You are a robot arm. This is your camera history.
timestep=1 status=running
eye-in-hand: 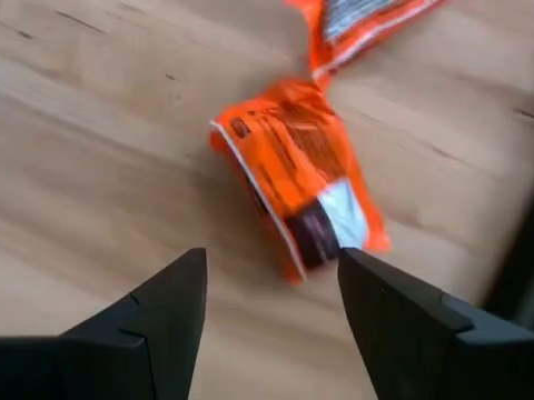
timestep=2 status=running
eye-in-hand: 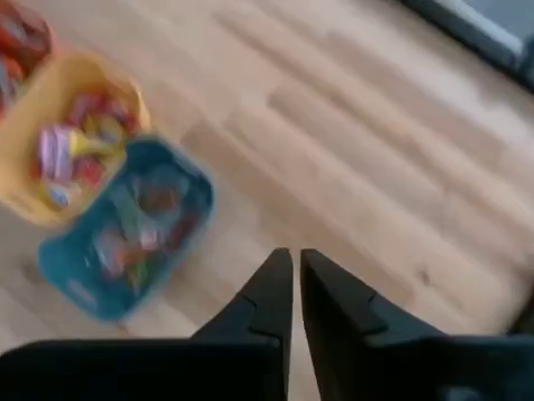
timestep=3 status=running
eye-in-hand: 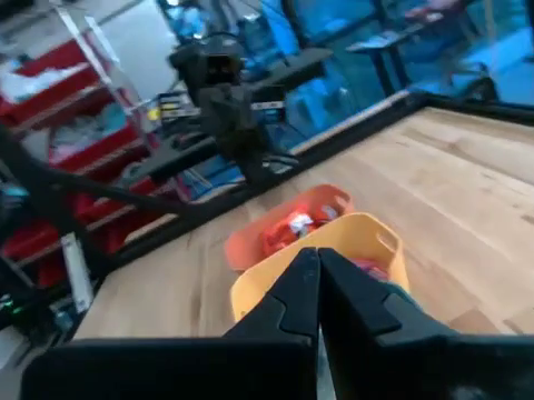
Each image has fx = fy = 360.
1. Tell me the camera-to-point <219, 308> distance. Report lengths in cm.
44.7 cm
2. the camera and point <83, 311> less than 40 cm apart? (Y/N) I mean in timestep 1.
Y
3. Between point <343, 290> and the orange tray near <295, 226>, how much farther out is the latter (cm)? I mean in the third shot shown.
38.0 cm
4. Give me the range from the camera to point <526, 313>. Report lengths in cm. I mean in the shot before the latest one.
35.8 cm
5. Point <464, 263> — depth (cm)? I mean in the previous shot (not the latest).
36.9 cm
